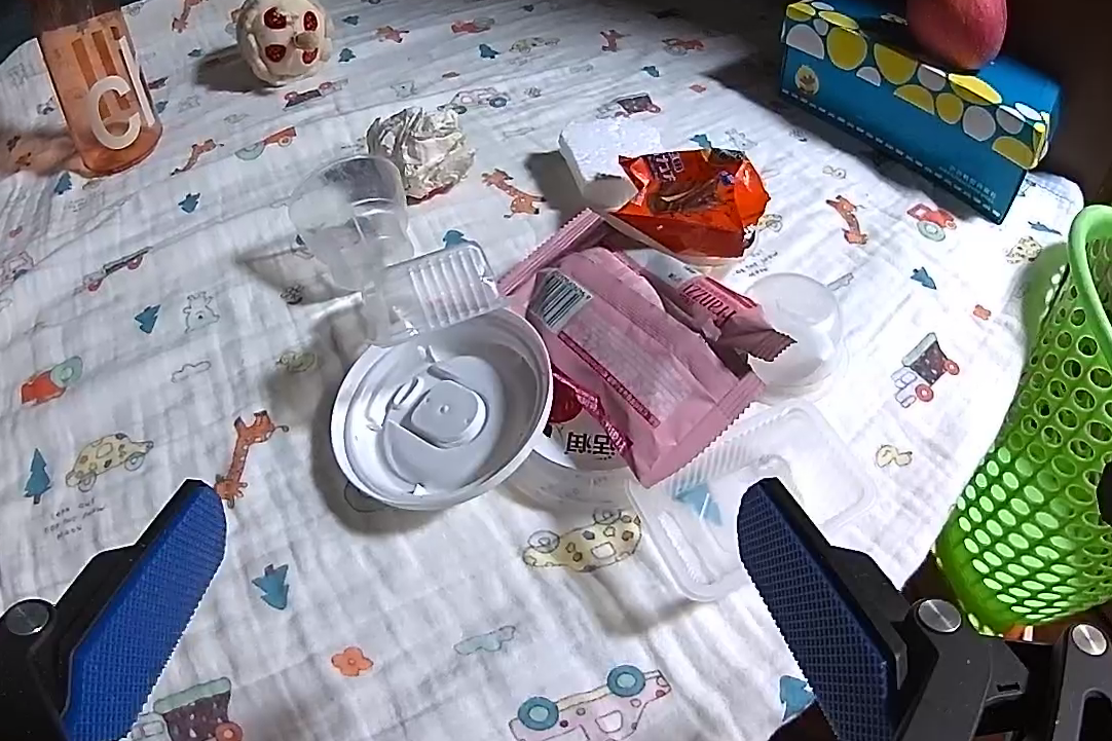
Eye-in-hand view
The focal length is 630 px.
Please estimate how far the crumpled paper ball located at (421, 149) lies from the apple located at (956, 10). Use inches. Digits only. 14.9
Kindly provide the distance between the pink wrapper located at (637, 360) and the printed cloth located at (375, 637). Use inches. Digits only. 5.6
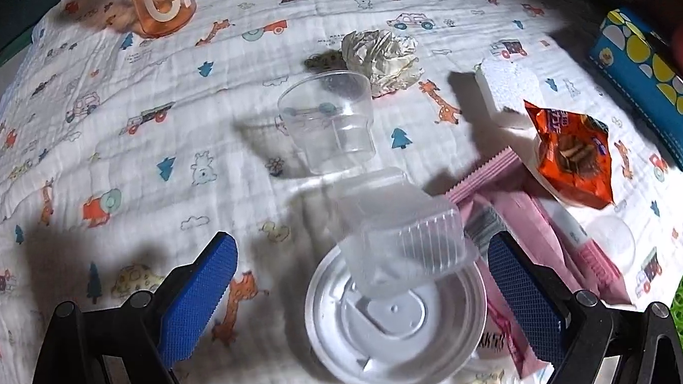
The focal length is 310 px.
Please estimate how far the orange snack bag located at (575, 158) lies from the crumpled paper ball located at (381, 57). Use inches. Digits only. 6.1
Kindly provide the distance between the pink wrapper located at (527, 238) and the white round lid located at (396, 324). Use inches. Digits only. 3.3
